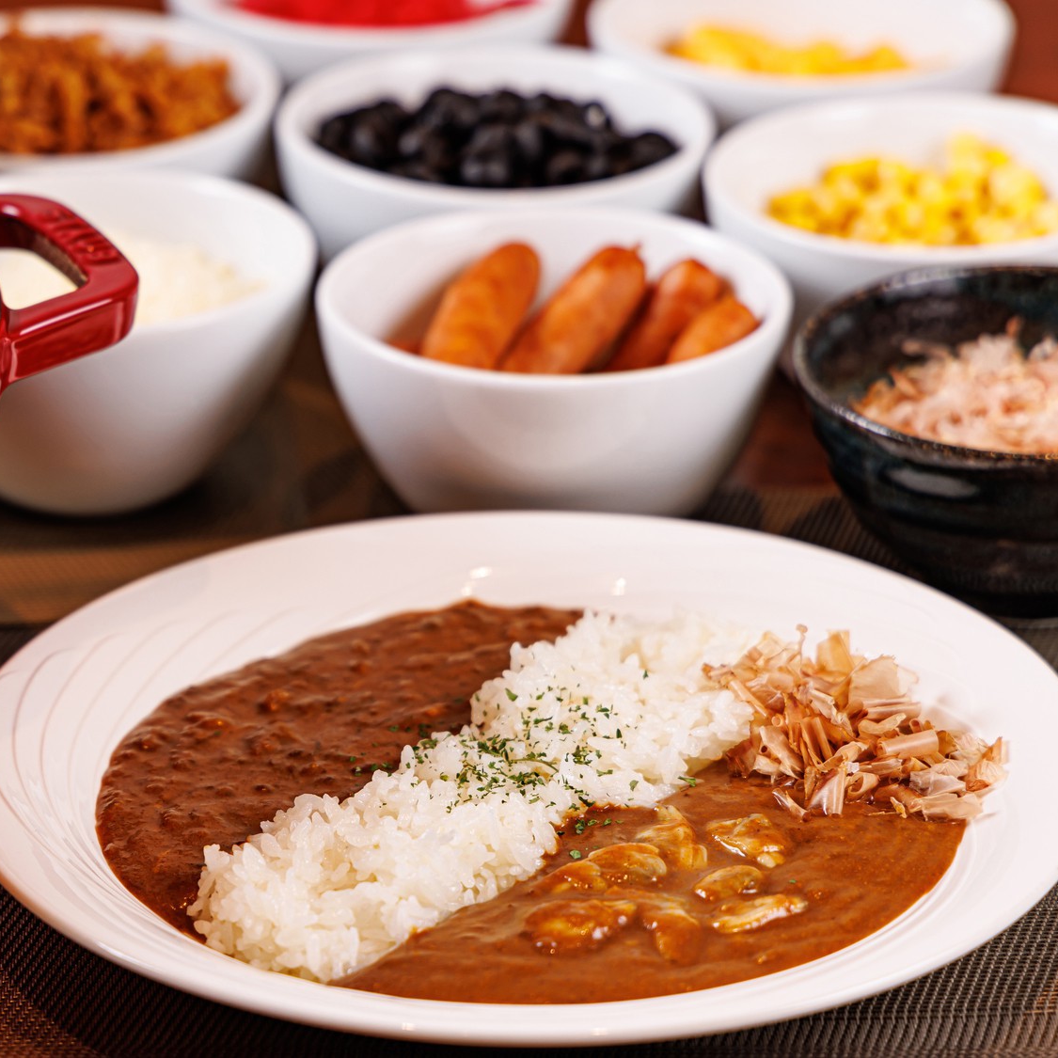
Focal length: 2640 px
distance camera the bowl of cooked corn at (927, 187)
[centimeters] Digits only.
77.8
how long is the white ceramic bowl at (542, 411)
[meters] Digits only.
0.114
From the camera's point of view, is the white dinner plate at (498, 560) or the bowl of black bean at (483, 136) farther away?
bowl of black bean
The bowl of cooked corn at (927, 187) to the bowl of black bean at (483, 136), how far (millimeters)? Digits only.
131
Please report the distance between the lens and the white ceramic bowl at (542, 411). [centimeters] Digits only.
67.3
